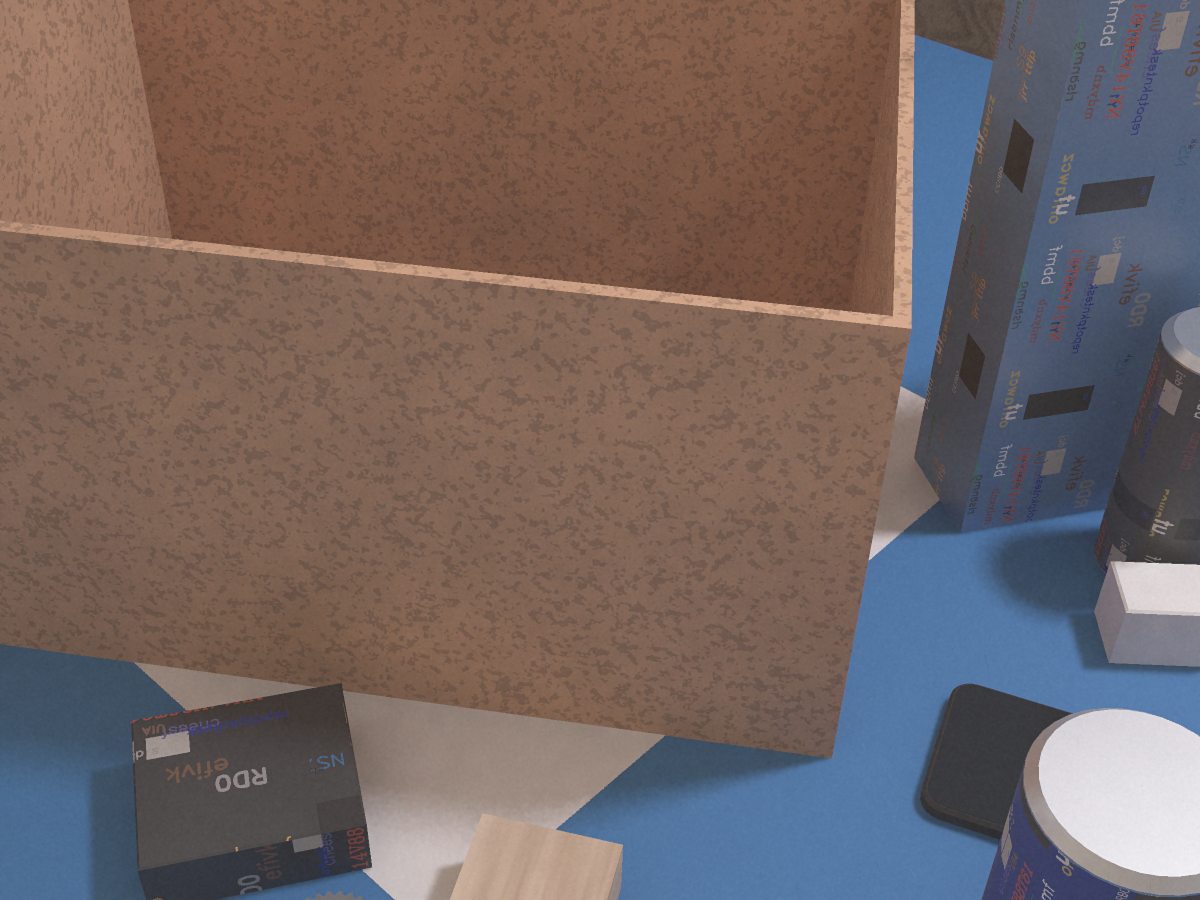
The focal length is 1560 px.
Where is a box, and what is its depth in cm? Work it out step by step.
Position in the image: (247, 796)
Endpoints: (135, 817), (357, 776)
Size in the image = sqrt((357 - 135)**2 + (817 - 776)**2) = 226 px
True size ~ 8.3 cm
Depth = focal length * true size / size in the image = 1560 * 8.3 / 226 = 57.3 cm
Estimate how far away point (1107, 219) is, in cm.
64.6
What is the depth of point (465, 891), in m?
0.562
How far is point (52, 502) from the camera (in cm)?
62.1
